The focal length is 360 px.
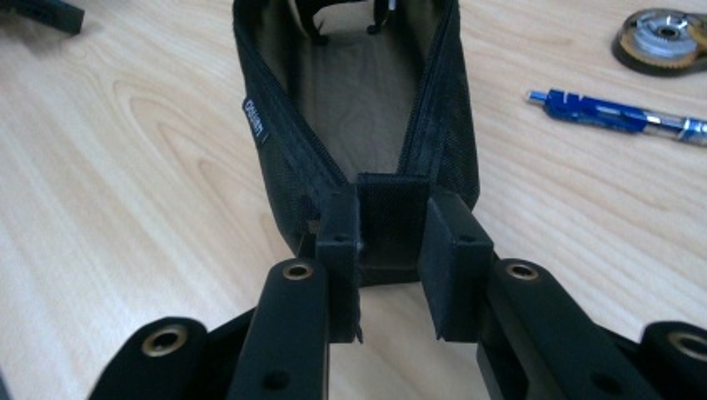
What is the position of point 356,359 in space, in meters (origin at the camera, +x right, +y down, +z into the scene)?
(0.001, 0.064, 0.146)

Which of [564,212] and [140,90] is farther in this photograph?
[140,90]

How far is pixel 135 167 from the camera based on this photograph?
0.216 metres

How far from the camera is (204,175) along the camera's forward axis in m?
0.207

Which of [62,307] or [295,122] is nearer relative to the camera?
[295,122]

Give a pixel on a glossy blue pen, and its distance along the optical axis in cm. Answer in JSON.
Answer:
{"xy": [622, 117], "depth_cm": 19.2}

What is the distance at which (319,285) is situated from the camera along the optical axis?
0.222 ft

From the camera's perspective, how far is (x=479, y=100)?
0.220 metres

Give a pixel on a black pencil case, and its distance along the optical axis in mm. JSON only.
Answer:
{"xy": [359, 109], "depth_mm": 222}

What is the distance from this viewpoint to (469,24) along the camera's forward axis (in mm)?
263

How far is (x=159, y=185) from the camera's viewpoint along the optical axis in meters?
0.206

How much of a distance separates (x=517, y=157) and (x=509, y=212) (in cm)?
3.6

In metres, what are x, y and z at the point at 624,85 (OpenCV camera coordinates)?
(0.163, -0.068, 0.215)

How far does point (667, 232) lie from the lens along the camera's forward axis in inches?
6.44

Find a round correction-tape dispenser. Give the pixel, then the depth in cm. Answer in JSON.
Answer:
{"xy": [664, 37], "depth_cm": 21.4}

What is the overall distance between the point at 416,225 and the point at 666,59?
0.221m

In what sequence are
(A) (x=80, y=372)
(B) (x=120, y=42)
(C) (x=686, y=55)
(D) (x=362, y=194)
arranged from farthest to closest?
(B) (x=120, y=42) → (C) (x=686, y=55) → (A) (x=80, y=372) → (D) (x=362, y=194)

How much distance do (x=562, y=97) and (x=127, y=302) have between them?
9.83 inches

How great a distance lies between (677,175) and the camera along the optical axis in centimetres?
17.9

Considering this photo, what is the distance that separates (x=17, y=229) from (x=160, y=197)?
0.080 m
